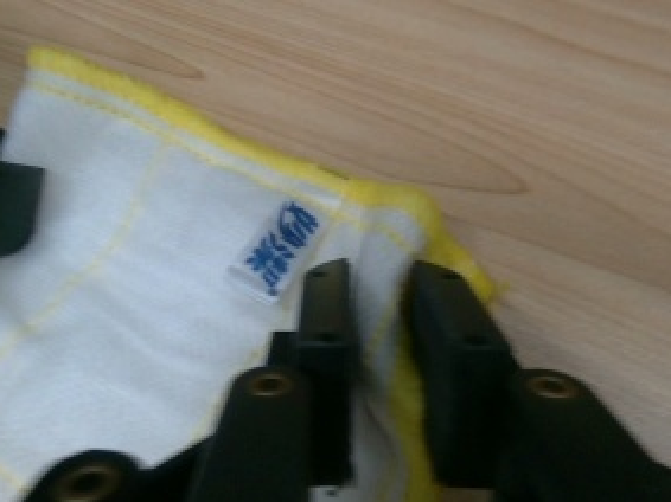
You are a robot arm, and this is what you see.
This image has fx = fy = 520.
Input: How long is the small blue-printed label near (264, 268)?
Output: 2.1 cm
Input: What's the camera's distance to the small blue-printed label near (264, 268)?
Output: 10.1 cm
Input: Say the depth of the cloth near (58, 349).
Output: 10.3 cm
